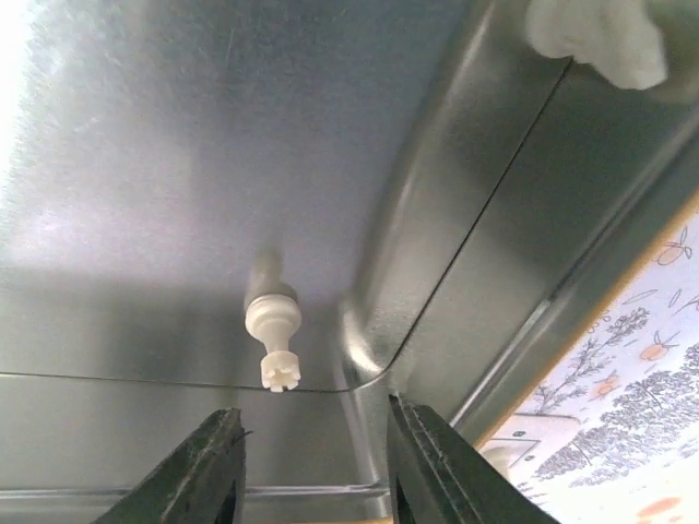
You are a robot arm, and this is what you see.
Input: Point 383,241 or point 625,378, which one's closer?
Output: Point 383,241
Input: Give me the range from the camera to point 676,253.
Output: About 183 mm
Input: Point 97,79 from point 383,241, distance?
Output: About 85 mm
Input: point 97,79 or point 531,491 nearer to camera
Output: Point 97,79
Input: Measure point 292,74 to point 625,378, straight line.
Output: About 224 mm
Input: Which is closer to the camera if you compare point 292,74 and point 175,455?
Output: Point 175,455
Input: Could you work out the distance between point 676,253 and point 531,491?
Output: About 208 mm
